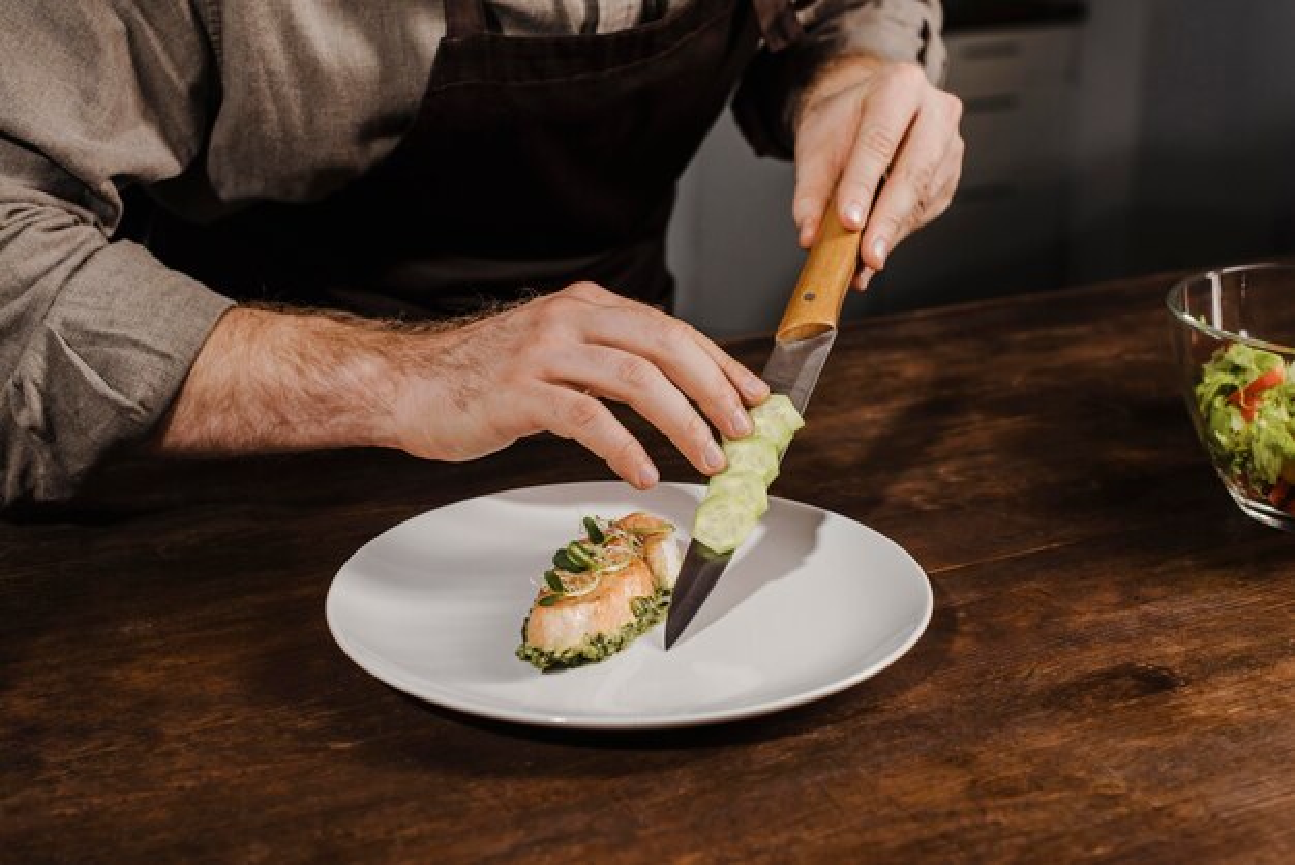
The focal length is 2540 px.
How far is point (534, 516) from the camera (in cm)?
121.4
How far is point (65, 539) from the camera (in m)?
1.209
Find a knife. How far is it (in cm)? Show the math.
Position in the image: (787, 379)
Edges: (667, 648), (849, 230)
Size in the image = sqrt((849 - 667)**2 + (648 - 230)**2) = 456 px
Actual size ~ 21.5 cm
Distance = focal length * actual size / size in the image = 2540 * 21.5 / 456 = 119.8 cm
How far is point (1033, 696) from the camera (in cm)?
105.7
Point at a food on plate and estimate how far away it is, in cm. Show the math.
Position in the image: (600, 592)
Edges: (528, 663), (669, 524)
Size in the image = sqrt((669 - 528)**2 + (663 - 524)**2) = 198 px
Actual size ~ 8.5 cm
Distance = focal length * actual size / size in the image = 2540 * 8.5 / 198 = 109.0 cm
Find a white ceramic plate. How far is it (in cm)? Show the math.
Position in the image: (708, 677)
Edges: (327, 611), (927, 615)
Size in the image = sqrt((927 - 327)**2 + (615 - 611)**2) = 600 px
Actual size ~ 26.1 cm
Distance = focal length * actual size / size in the image = 2540 * 26.1 / 600 = 110.5 cm
